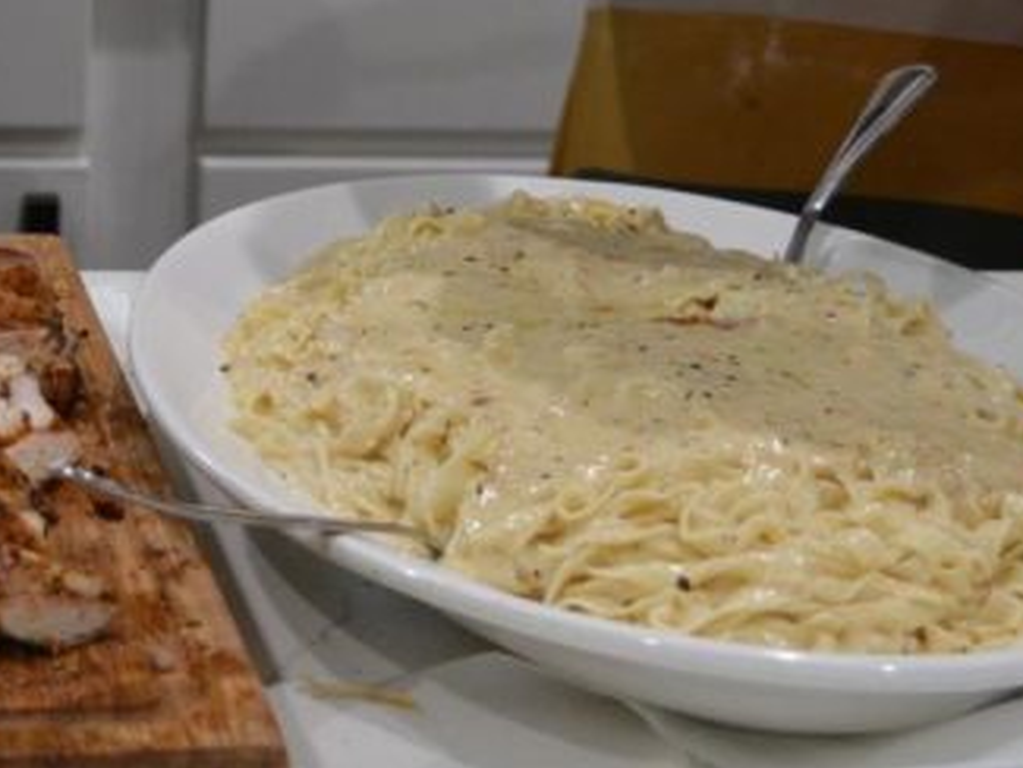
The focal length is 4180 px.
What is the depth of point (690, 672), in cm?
134.2
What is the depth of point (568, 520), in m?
1.414
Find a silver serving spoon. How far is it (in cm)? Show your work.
Pixel: (228, 511)
Edge pixels: (42, 476), (442, 552)
Size in the image = sqrt((442 - 42)**2 + (552 - 476)**2) = 407 px
Real size ~ 14.1 cm
Depth = focal length * real size / size in the image = 4180 * 14.1 / 407 = 144.8 cm
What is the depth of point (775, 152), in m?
2.000
